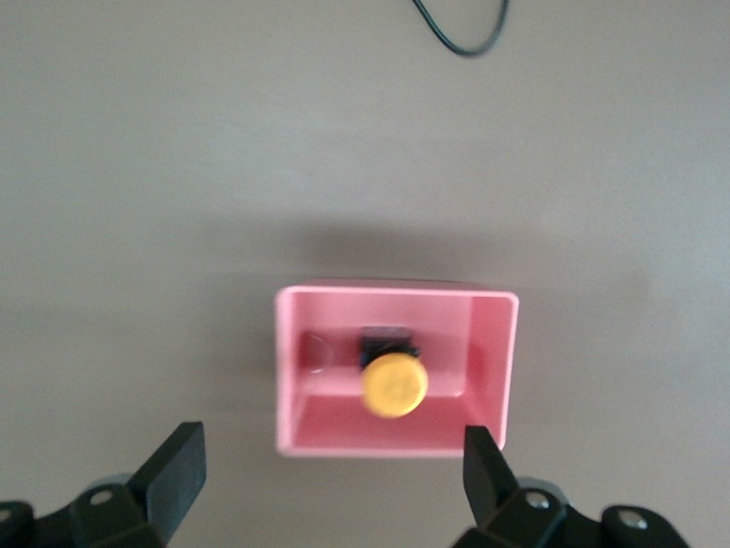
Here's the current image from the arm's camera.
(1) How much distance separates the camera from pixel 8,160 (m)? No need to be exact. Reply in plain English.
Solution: The z-distance from the camera to pixel 8,160 is 0.30 metres.
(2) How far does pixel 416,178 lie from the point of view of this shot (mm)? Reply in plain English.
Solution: The depth of pixel 416,178 is 319 millimetres.
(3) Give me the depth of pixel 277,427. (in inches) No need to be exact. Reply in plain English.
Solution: The camera sees pixel 277,427 at a depth of 14 inches.
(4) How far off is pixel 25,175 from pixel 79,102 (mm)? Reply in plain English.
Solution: Between pixel 79,102 and pixel 25,175, the distance is 64 millimetres.
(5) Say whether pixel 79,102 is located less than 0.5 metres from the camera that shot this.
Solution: yes
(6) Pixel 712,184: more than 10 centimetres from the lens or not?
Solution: yes
